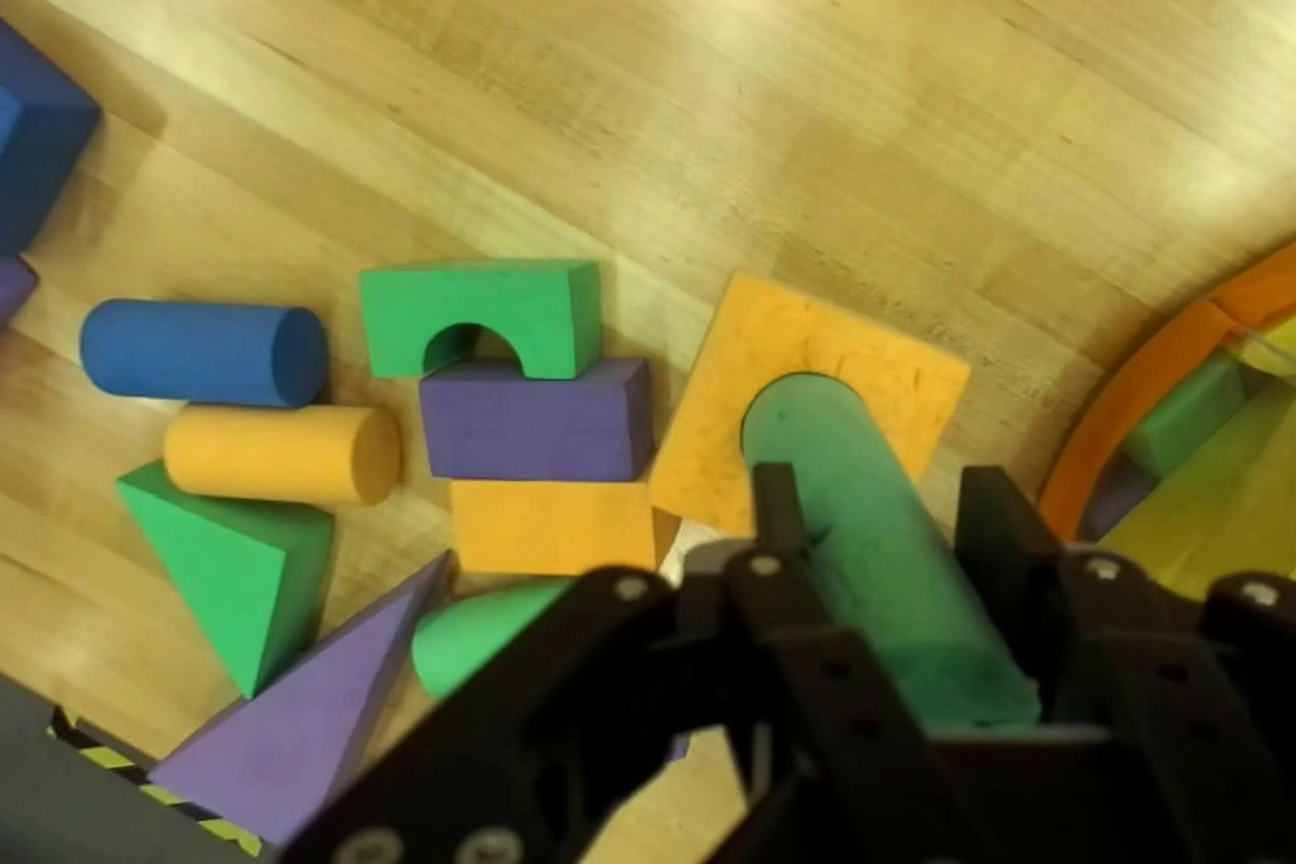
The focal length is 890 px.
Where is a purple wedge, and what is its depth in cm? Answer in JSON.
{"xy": [301, 719], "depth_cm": 35.6}
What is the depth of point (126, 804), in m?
1.816
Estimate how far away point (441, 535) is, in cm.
36.7
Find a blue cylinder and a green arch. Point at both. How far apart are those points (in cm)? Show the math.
Blue cylinder: at (197, 351), depth ~ 31.9 cm
Green arch: at (470, 311), depth ~ 29.9 cm
Gap in the image plane ~ 10.5 cm
Depth gap = 31.9 - 29.9 = 2.0 cm
Distance = sqrt(gap in the image plane**2 + depth gap**2) = sqrt(10.5**2 + 2.0**2) = 10.7 cm
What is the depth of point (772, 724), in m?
0.098
